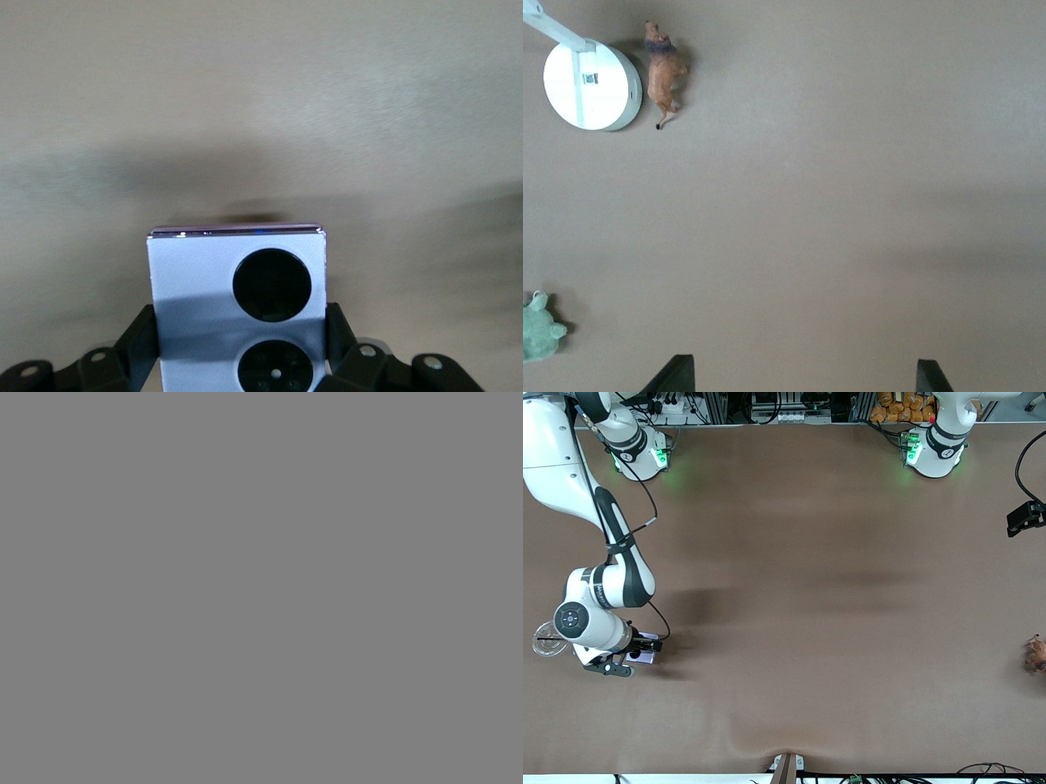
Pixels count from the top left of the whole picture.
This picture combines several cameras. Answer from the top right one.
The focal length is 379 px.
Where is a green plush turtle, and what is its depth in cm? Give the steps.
Location: (535, 328)
Opposite edges: (541, 291), (541, 360)
Size in pixels = 360 - 291 = 69 px
Physical size ~ 11.2 cm
Distance from the camera = focal length * physical size / size in pixels = 379 * 11.2 / 69 = 61.5 cm
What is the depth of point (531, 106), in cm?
55.2
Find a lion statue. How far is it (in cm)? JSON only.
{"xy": [664, 73], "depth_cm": 48.5}
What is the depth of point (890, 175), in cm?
55.1
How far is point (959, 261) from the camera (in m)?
0.575
